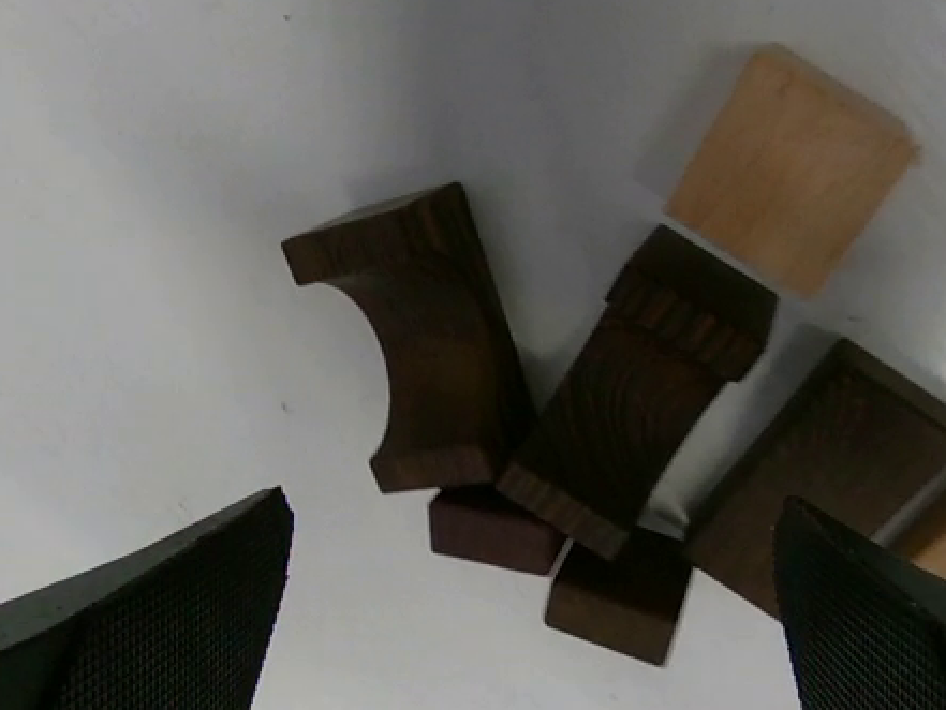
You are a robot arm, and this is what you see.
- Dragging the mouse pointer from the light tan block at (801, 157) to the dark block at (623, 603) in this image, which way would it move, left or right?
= left
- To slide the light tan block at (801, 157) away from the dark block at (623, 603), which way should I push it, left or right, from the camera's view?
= right
